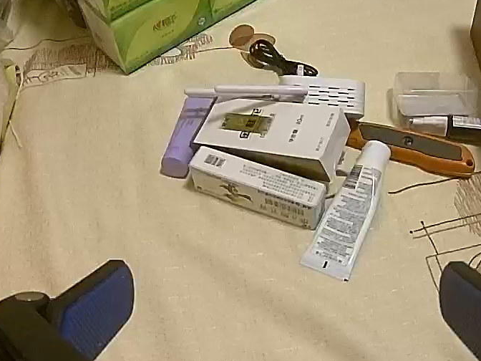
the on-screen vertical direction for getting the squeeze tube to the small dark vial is up
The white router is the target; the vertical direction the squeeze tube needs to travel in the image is up.
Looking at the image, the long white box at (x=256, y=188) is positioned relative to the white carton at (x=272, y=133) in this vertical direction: down.
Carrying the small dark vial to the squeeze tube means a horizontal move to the left in the frame.
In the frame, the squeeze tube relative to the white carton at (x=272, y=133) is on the right.
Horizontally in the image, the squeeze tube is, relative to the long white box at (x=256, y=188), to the right.
